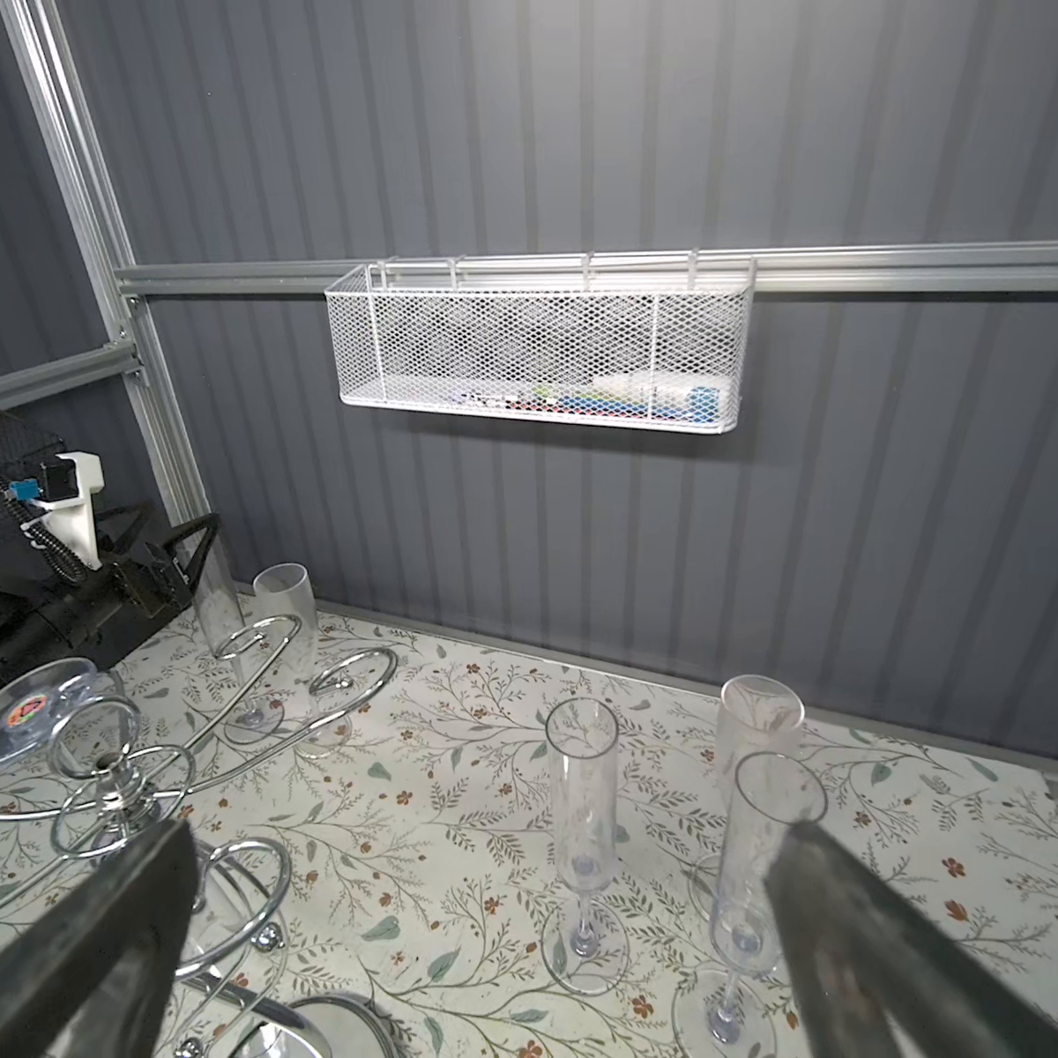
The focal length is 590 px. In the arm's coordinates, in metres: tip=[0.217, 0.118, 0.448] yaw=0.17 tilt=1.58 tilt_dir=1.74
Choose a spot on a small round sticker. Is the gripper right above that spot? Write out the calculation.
Small round sticker: pixel (27, 711)
Where the gripper would land: below the picture
Offset right in the picture ≈ -0.251 m
Offset up in the picture ≈ 0.184 m
Picture right, in the arm's axes = (cos(yaw), sin(yaw)) = (cos(0.17), sin(0.17)) = (0.986, 0.169)
Picture up, in the arm's axes = (-sin(yaw), cos(yaw)) = (-0.169, 0.986)
Move = offset right × picture right + offset up × picture up = -0.251 × (0.986, 0.169) + 0.184 × (-0.169, 0.986) = (-0.279, 0.139) m
Goal = tip + move = (0.217, 0.118) + (-0.279, 0.139) = (-0.062, 0.257) m
Distance to move = √((-0.279)² + 0.139²) = 0.312 m
Lined up (within 0.02 m)? 0.312 ≥ 0.02, so no
